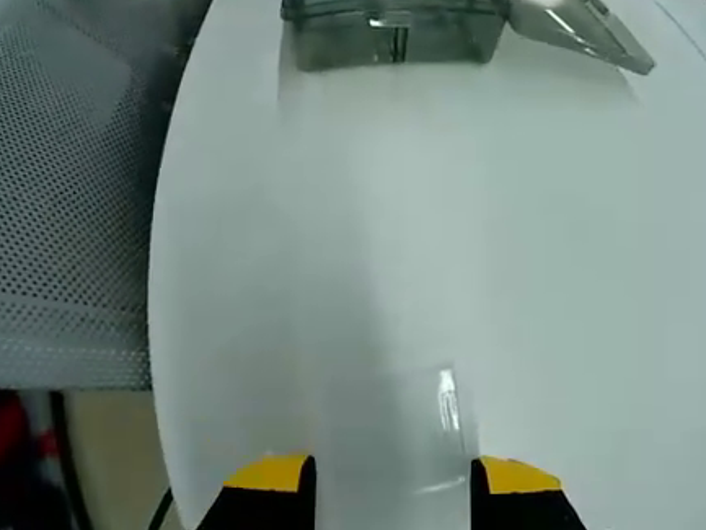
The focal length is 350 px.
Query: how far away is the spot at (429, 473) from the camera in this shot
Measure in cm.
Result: Around 11.1 centimetres.
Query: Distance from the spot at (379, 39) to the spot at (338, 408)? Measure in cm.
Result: Around 17.1 centimetres.
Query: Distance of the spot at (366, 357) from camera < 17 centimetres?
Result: Yes.
